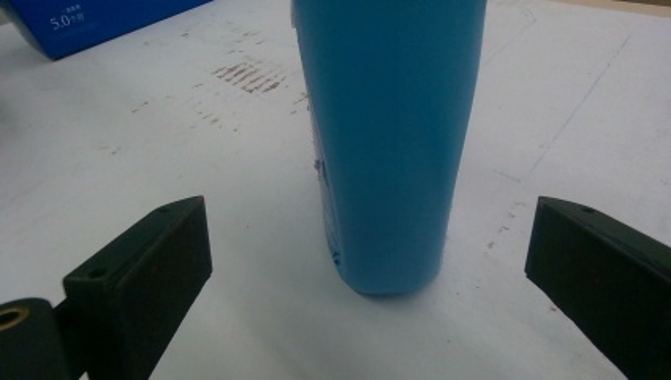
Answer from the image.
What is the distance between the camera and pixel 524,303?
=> Maybe 6.7 in.
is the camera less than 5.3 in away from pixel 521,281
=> no
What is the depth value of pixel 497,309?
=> I'd estimate 6.7 in.
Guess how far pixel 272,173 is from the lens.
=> 10.1 in or so.
